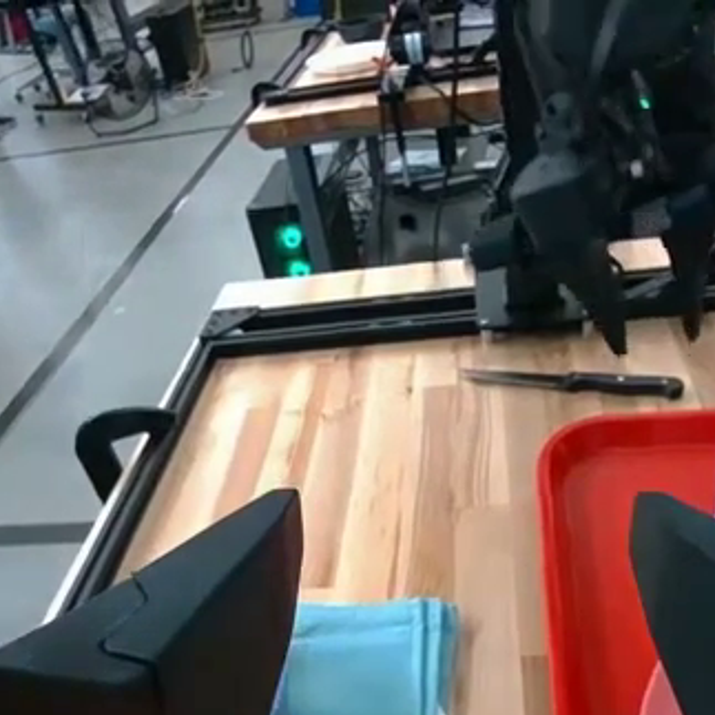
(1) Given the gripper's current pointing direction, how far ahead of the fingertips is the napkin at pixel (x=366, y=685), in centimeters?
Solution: Approximately 28.2 cm.
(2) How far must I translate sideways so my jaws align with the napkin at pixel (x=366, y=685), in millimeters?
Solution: 42 mm to the left or so.
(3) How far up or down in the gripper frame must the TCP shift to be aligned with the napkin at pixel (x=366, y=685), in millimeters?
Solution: Go 277 mm down.
